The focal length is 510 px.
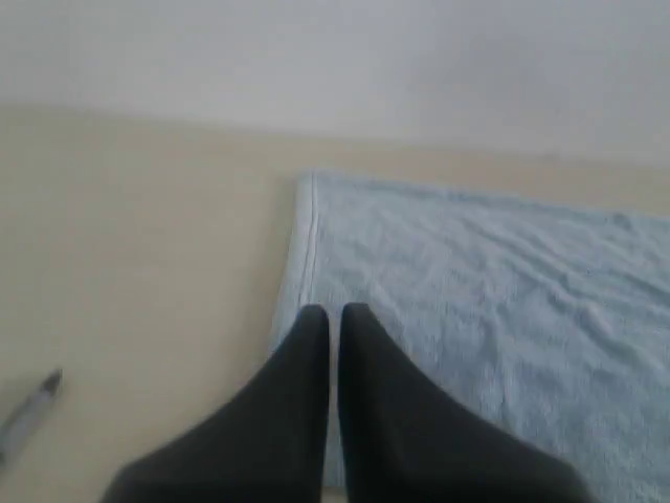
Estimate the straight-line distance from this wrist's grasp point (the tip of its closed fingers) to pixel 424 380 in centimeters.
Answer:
4.2

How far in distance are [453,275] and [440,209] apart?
0.112 metres

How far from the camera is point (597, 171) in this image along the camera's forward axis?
2.269ft

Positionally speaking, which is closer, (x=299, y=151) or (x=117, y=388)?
(x=117, y=388)

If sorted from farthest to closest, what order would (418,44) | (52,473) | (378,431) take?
(418,44) → (52,473) → (378,431)

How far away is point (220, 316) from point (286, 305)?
0.049 m

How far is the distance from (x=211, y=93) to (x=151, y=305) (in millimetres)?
359

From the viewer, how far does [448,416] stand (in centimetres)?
7.1

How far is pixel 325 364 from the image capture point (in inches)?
3.72

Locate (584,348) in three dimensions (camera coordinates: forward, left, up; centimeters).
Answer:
(38.8, -18.8, -9.0)

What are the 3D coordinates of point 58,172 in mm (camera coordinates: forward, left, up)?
(532, 281, 57)

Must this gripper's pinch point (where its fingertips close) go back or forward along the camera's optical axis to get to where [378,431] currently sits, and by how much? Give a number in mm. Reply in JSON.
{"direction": "back", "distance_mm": 54}

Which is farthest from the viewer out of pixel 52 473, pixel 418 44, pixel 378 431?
pixel 418 44

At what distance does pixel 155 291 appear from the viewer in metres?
0.393

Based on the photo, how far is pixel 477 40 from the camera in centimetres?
62.6

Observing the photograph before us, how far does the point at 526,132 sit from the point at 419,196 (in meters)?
0.237

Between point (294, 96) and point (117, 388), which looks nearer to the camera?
point (117, 388)

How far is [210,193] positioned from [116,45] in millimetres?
241

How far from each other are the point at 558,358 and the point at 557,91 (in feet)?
1.358

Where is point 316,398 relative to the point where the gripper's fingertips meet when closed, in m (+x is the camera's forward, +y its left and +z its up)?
(-0.042, 0.004, 0.006)

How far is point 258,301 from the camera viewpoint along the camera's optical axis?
15.54 inches

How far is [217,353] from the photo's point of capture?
1.135ft

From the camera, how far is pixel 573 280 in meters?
0.455

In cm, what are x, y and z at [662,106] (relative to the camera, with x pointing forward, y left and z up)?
(67.6, -42.7, 15.8)

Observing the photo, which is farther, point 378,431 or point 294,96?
point 294,96

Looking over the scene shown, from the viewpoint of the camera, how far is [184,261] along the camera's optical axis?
428 mm

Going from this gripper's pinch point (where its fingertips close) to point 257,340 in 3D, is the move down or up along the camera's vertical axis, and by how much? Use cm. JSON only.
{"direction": "down", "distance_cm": 4.6}
